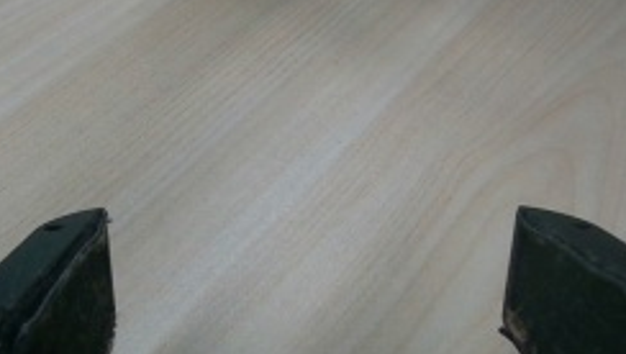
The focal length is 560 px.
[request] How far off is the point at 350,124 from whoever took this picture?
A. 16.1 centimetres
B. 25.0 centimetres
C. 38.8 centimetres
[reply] A
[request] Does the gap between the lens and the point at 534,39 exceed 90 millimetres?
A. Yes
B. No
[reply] A
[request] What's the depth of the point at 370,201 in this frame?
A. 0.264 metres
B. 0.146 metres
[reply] B
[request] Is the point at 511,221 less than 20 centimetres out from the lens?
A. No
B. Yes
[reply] B
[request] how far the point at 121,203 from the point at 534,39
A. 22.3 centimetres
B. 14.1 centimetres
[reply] B
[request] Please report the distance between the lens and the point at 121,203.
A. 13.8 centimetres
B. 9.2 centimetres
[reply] A
